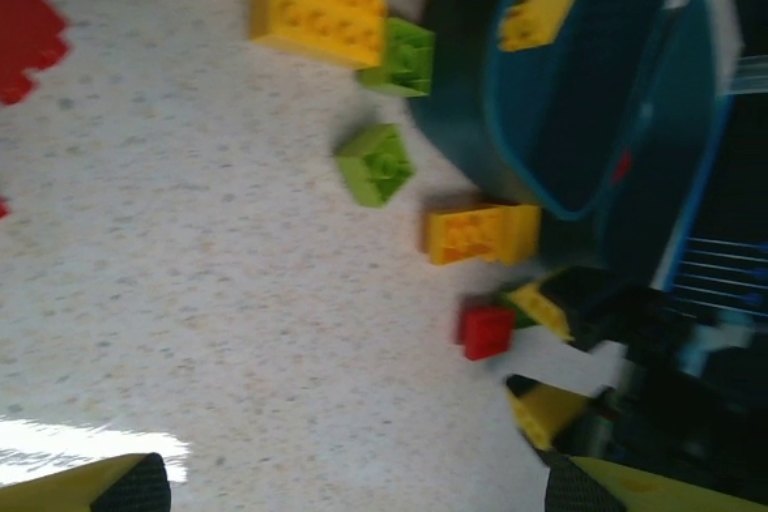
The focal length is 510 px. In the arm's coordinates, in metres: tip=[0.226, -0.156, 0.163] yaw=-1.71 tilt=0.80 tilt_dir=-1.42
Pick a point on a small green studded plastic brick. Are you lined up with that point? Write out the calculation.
Small green studded plastic brick: pixel (374, 163)
Spot straight below the gripper: (88, 308)
Gap right in the image ≈ 0.136 m
Gap up in the image ≈ 0.053 m
Image right, in the arm's axes = (cos(yaw), sin(yaw)) = (cos(-1.71), sin(-1.71)) = (-0.139, -0.990)
Image up, in the arm's axes = (-sin(yaw), cos(yaw)) = (0.990, -0.139)
Move = gap right * image right + gap up * image up = 0.136 * (-0.139, -0.990) + 0.053 * (0.990, -0.139) = (0.034, -0.142) m
Goal = tip + move = (0.226, -0.156) + (0.034, -0.142) = (0.260, -0.298) m
Length of the move = sqrt(0.034^2 + (-0.142)^2) = 0.146 m
Lined up (within 0.02 m)? 0.146 >= 0.02, so no
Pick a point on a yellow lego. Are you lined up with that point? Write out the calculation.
Yellow lego: pixel (331, 21)
Spot straight below the gripper: (88, 308)
Gap right in the image ≈ 0.109 m
Gap up in the image ≈ 0.115 m
Image right, in the arm's axes = (cos(yaw), sin(yaw)) = (cos(-1.71), sin(-1.71)) = (-0.139, -0.990)
Image up, in the arm's axes = (-sin(yaw), cos(yaw)) = (0.990, -0.139)
Move = gap right * image right + gap up * image up = 0.109 * (-0.139, -0.990) + 0.115 * (0.990, -0.139) = (0.099, -0.124) m
Goal = tip + move = (0.226, -0.156) + (0.099, -0.124) = (0.325, -0.280) m
Length of the move = sqrt(0.099^2 + (-0.124)^2) = 0.159 m
Lined up (within 0.02 m)? 0.159 >= 0.02, so no
